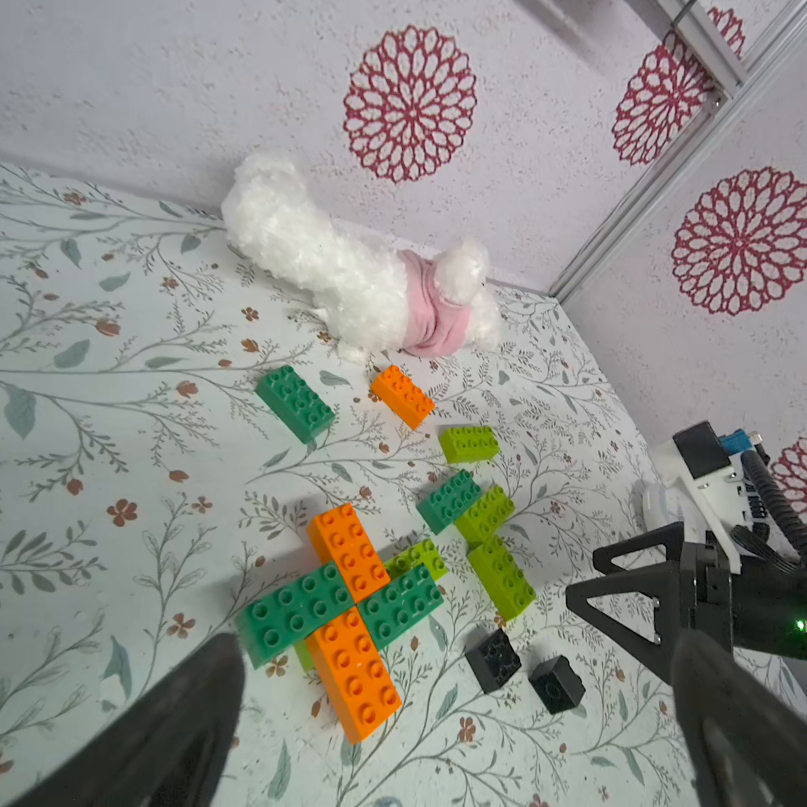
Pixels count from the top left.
**If the lime green brick at (493, 564) were nudged slightly to the left from the camera's view, would the lime green brick at (493, 564) and the orange brick at (341, 648) end up closer together or further apart?**
closer together

**To slide the orange brick at (341, 648) toward the lime green brick at (493, 564), which way do I push it, right or left, from the camera's view?**
right

